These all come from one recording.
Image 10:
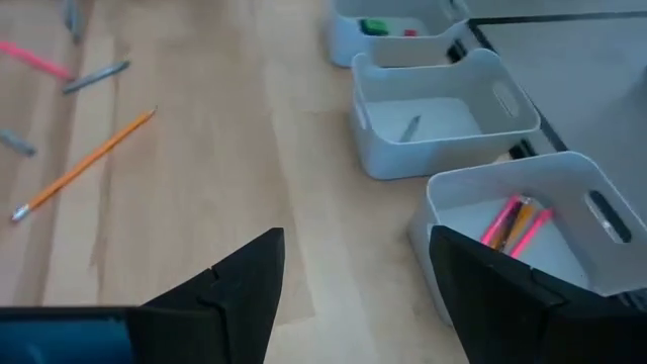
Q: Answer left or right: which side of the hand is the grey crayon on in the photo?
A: Left.
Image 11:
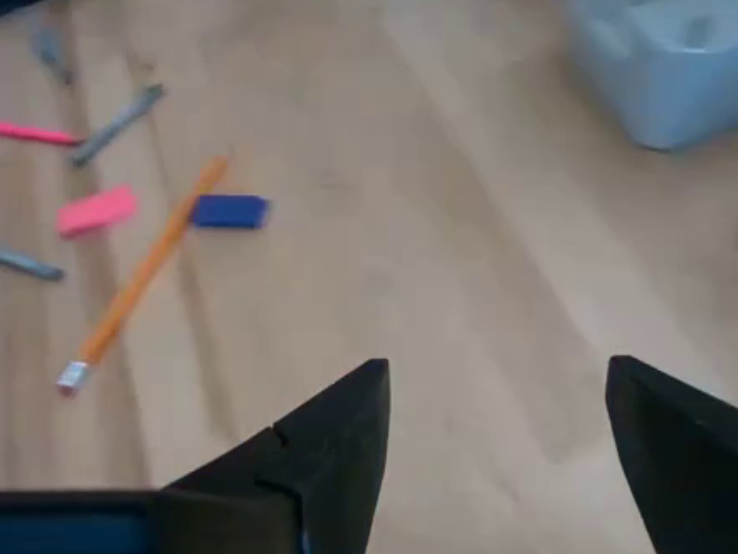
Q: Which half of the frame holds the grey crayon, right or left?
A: Left.
